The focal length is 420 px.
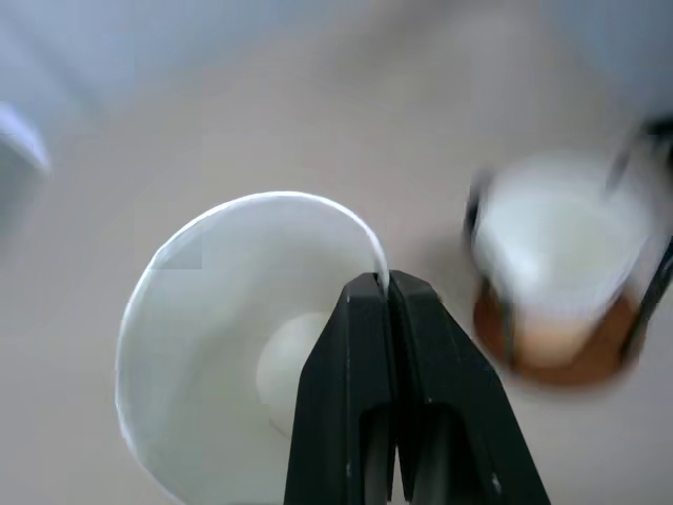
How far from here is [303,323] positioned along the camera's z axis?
0.143 metres

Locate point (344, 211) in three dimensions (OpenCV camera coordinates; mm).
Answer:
(2, -10, 95)

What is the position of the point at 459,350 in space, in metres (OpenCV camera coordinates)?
(0.019, 0.015, 0.065)

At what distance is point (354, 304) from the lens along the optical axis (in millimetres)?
74

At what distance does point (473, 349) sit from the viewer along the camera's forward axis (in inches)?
2.58

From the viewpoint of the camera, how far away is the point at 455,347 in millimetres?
66

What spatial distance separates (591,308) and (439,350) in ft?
0.587

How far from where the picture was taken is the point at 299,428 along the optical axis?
6.0 centimetres

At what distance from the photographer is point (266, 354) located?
144mm

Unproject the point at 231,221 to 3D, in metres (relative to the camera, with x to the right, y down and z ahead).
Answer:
(-0.027, -0.008, 0.105)

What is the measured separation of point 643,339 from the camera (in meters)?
0.263

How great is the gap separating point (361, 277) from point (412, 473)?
0.123ft

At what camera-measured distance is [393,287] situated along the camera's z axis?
82mm

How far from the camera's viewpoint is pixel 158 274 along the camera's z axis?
10.0 centimetres
